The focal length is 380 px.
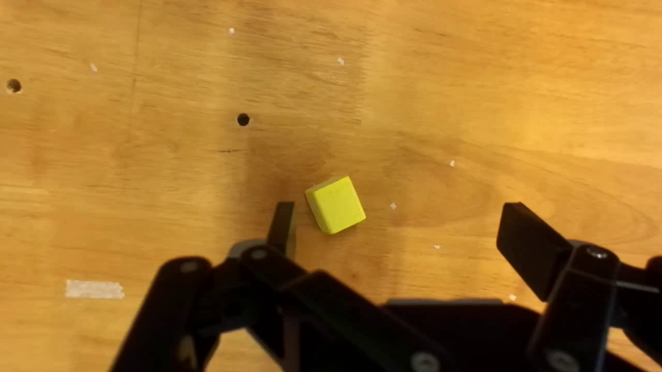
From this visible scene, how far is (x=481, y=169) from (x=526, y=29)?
4.76 inches

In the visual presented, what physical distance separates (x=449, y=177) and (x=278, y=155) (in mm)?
142

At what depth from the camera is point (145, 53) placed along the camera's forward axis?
0.283 metres

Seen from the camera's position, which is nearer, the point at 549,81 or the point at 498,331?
the point at 498,331

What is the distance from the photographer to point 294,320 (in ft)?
0.306

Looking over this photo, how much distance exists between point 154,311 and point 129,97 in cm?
24.4

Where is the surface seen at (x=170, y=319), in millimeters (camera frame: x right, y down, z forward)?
(-36, 30, 86)

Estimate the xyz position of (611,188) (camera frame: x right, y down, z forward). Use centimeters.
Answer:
(24.2, 0.1, 33.0)

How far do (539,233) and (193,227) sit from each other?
0.796 feet

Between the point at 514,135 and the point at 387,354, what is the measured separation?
0.296 m

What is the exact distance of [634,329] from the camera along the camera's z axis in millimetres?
115

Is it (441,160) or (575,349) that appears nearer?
(575,349)

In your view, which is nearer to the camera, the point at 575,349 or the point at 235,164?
the point at 575,349

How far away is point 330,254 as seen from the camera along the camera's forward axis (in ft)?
1.016

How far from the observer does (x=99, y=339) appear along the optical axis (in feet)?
0.950

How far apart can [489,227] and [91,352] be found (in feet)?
1.091

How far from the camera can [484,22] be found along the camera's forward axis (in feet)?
1.013

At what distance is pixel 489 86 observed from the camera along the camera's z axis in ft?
1.027

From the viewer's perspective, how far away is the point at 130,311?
0.290m

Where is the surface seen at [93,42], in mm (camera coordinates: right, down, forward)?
(-175, -106, 278)

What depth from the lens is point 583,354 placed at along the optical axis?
0.226 ft
